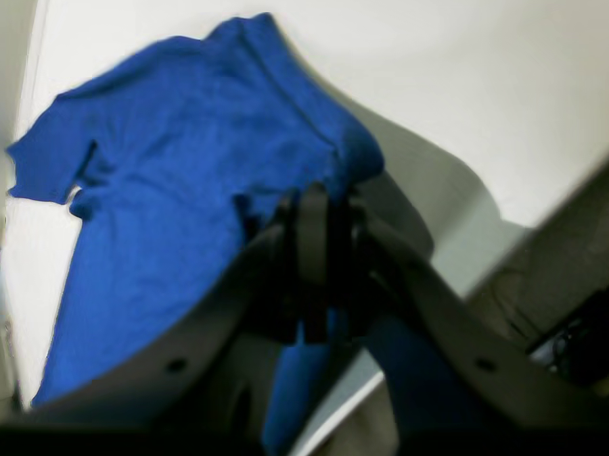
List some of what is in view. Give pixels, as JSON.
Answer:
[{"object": "shirt", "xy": [175, 194]}]

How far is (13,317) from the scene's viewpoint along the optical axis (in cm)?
74.1

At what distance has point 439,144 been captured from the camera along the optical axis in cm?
15.0

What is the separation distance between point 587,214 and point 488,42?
2.090 feet

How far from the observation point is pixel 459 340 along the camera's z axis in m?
0.060

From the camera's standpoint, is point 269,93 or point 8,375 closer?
point 269,93

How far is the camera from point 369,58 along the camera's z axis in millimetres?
177

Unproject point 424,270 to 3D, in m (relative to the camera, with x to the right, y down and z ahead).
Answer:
(0.027, 0.009, 0.079)

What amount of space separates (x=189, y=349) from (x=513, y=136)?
12.7 cm

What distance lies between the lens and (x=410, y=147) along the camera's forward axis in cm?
16.0

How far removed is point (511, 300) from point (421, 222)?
0.657m

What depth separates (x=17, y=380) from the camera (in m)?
0.742

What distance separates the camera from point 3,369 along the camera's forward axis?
2.676 ft

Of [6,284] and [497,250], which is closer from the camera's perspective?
[497,250]

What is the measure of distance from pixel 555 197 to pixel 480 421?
0.326ft

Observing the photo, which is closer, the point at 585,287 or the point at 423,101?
the point at 423,101

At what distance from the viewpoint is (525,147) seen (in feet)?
0.410

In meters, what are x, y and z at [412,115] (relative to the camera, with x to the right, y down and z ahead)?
(0.048, -0.049, 0.160)
